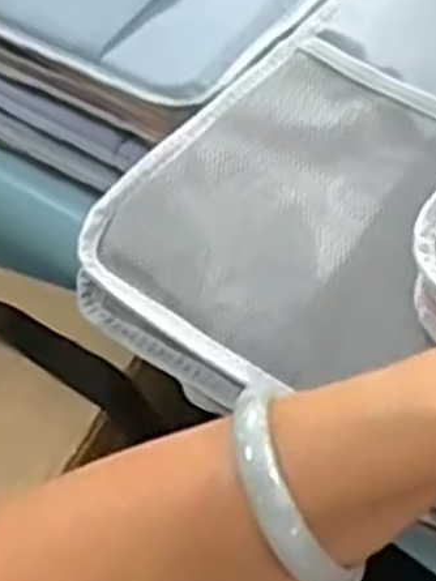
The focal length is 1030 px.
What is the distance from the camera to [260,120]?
454 millimetres

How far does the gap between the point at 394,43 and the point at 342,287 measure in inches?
5.29

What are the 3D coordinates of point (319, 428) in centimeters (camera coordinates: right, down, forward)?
(2.8, 3.8, 28.0)

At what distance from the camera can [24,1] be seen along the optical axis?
551mm

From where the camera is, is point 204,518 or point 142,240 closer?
point 204,518

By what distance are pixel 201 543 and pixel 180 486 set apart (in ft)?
0.056

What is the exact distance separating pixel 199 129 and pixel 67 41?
12.4cm

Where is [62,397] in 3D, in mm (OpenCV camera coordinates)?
(-84, 58, 561)

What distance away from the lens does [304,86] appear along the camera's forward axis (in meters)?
0.461

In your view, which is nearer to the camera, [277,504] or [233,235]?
[277,504]

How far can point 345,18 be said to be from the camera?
0.481 metres

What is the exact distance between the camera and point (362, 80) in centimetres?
46.0

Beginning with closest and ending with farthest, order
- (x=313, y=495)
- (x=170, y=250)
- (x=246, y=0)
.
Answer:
(x=313, y=495) → (x=170, y=250) → (x=246, y=0)

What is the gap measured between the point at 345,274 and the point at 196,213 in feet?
0.226

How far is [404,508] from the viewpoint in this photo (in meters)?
0.286

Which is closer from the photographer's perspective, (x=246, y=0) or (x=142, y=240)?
(x=142, y=240)

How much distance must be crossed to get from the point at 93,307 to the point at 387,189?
133 mm

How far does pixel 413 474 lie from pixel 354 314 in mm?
136

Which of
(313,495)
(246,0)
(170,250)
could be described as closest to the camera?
(313,495)

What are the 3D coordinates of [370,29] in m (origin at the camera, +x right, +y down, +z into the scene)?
(0.070, -0.120, 0.474)

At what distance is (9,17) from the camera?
54.8cm

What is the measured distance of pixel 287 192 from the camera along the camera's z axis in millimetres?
431

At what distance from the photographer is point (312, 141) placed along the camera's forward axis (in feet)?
1.465
